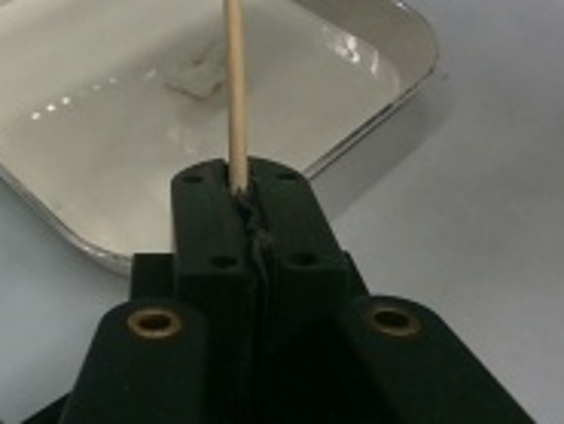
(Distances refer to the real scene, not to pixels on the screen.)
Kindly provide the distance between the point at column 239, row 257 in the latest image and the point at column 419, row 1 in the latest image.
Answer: 22.7 cm
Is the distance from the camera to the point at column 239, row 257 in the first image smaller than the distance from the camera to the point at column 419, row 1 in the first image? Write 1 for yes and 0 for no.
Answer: 1
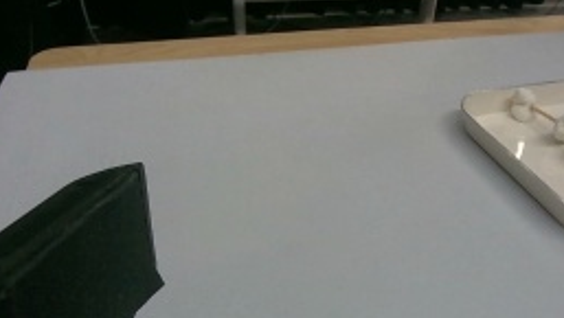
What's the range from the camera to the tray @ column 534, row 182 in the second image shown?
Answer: 25.6 cm
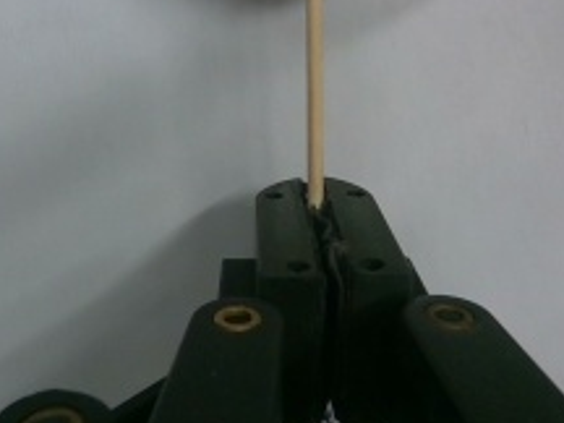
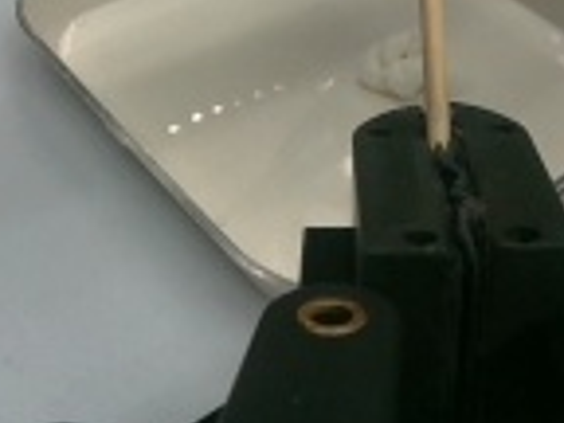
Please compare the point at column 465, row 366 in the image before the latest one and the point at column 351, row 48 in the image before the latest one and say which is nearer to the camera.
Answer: the point at column 465, row 366 in the image before the latest one
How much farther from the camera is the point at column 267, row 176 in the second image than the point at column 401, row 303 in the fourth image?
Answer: 20.7 cm
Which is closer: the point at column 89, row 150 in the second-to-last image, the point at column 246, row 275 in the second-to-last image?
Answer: the point at column 246, row 275 in the second-to-last image
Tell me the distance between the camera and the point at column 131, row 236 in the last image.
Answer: 20.5 cm
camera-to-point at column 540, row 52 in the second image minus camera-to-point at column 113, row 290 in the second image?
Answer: 37.0 cm
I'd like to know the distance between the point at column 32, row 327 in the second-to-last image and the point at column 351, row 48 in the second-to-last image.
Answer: 8.8 cm
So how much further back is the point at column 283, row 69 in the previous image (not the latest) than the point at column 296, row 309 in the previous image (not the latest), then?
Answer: 4.5 cm
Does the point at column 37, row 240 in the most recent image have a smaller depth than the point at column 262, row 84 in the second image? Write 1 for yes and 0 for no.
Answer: 1
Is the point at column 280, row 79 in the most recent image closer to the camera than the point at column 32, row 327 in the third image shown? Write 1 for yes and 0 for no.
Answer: 0
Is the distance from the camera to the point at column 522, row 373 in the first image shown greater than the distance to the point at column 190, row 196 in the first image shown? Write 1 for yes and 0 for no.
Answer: 1
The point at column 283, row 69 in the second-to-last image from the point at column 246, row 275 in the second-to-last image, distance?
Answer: 5.5 cm
